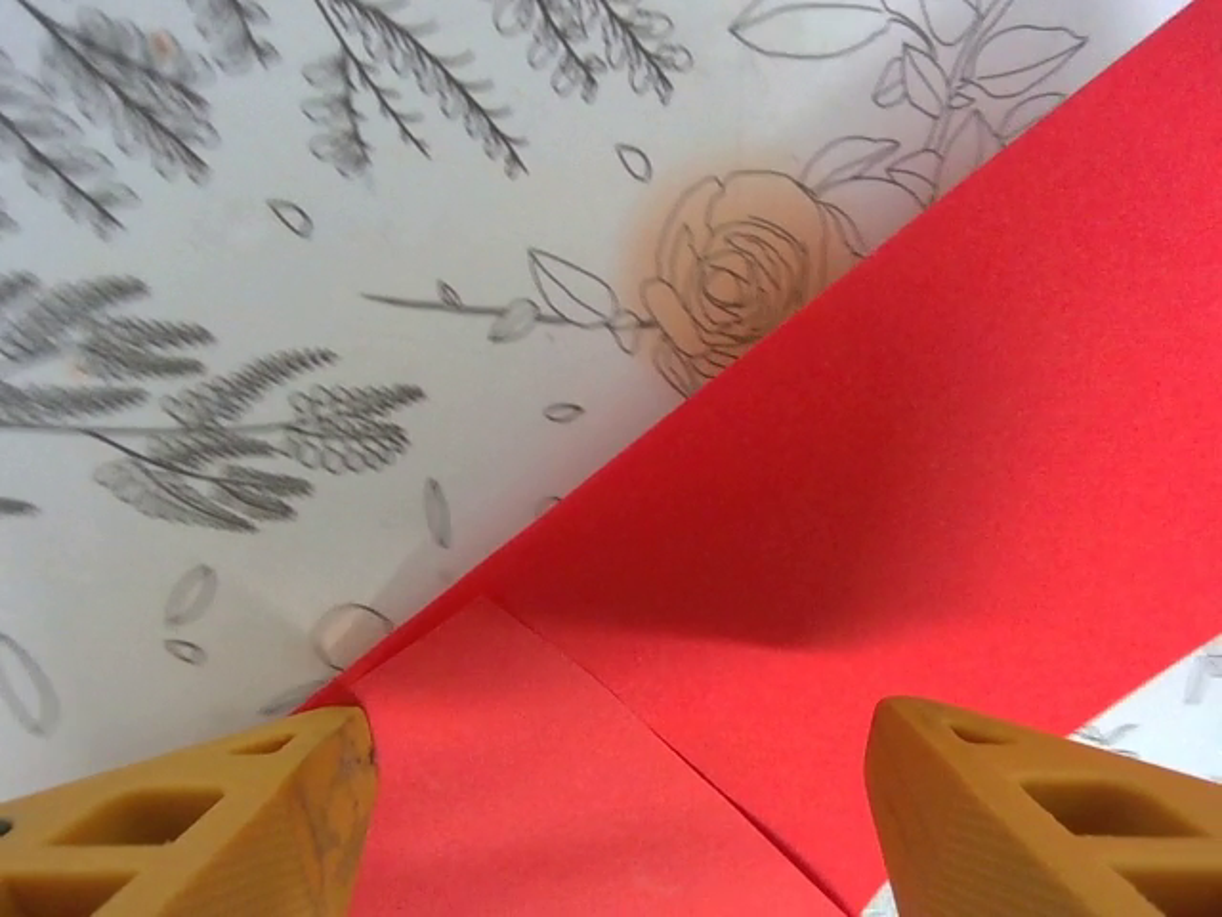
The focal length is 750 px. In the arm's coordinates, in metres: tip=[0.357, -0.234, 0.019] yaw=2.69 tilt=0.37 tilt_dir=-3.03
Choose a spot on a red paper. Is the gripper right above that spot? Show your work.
Red paper: at (531, 801)
Where the gripper would land: (599, 703)
Error right in the image ≈ -0.010 m
Error up in the image ≈ -0.014 m
Image right, in the arm's axes = (cos(yaw), sin(yaw)) = (cos(2.69), sin(2.69)) = (-0.900, 0.436)
Image up, in the arm's axes = (-sin(yaw), cos(yaw)) = (-0.436, -0.900)
Move = error right × image right + error up × image up = -0.010 × (-0.900, 0.436) + (-0.014) × (-0.436, -0.900) = (0.015, 0.008) m
Target = tip + move = (0.357, -0.234) + (0.015, 0.008) = (0.372, -0.226) m
Distance to move = √(0.015² + 0.008²) = 0.017 m
Lined up (within 0.02 m)? 0.017 < 0.02, so yes
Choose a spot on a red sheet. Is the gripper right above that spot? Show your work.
Red sheet: at (948, 491)
Where the gripper would land: (599, 703)
Error right in the image ≈ 0.050 m
Error up in the image ≈ 0.025 m
Image right, in the arm's axes = (cos(yaw), sin(yaw)) = (cos(2.69), sin(2.69)) = (-0.900, 0.436)
Image up, in the arm's axes = (-sin(yaw), cos(yaw)) = (-0.436, -0.900)
Move = error right × image right + error up × image up = 0.050 × (-0.900, 0.436) + 0.025 × (-0.436, -0.900) = (-0.056, -0.001) m
Target = tip + move = (0.357, -0.234) + (-0.056, -0.001) = (0.301, -0.235) m
Distance to move = √((-0.056)² + (-0.001)²) = 0.056 m
Lined up (within 0.02 m)? 0.056 ≥ 0.02, so no
